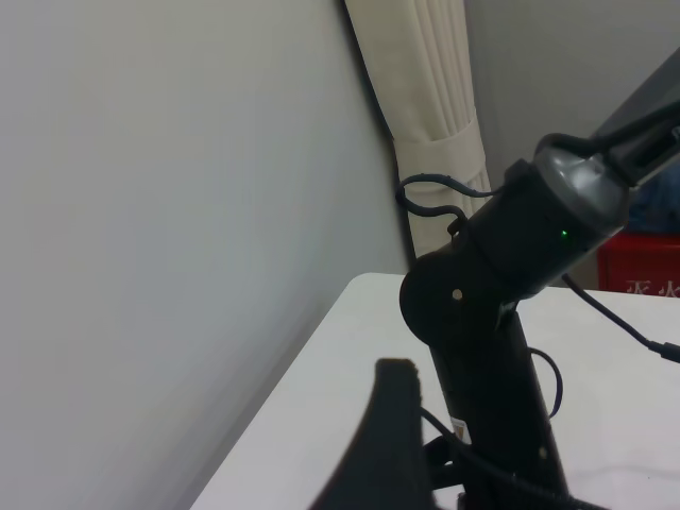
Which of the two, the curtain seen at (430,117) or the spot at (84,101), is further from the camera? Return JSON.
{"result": "curtain seen at (430,117)"}
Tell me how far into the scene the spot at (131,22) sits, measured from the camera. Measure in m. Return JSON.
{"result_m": 0.724}
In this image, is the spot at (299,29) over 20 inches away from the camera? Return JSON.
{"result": true}
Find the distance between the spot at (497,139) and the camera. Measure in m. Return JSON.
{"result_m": 1.563}
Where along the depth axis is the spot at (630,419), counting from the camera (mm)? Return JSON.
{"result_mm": 677}
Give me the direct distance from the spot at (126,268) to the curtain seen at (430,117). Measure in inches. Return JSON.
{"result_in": 31.0}
